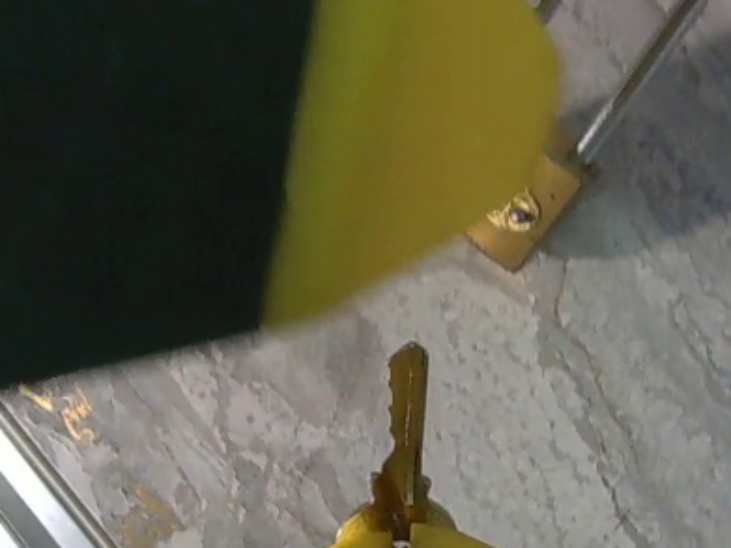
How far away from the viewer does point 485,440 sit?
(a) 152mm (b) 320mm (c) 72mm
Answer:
a
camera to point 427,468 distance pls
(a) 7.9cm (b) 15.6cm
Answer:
b
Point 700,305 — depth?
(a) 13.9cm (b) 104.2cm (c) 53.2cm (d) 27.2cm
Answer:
a
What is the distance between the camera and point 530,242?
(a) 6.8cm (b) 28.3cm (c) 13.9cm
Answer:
c
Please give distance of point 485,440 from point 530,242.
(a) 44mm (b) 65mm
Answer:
a
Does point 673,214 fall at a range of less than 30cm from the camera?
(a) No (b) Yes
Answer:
b
